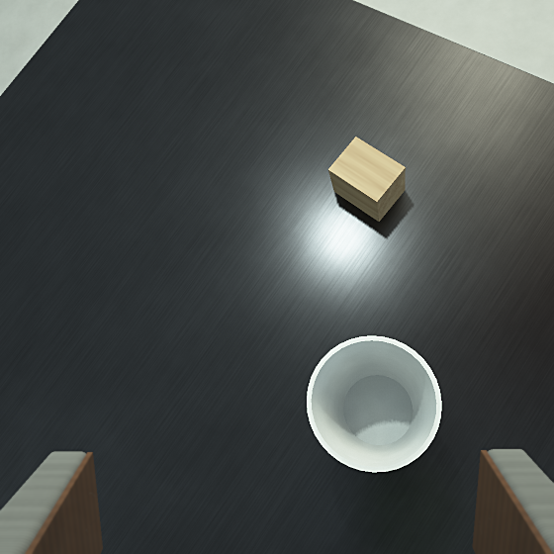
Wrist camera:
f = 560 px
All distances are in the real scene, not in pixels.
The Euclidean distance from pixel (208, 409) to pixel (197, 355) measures 4.4 cm.
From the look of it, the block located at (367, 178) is 42.9 cm from the camera.
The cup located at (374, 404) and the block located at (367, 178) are 17.1 cm apart.
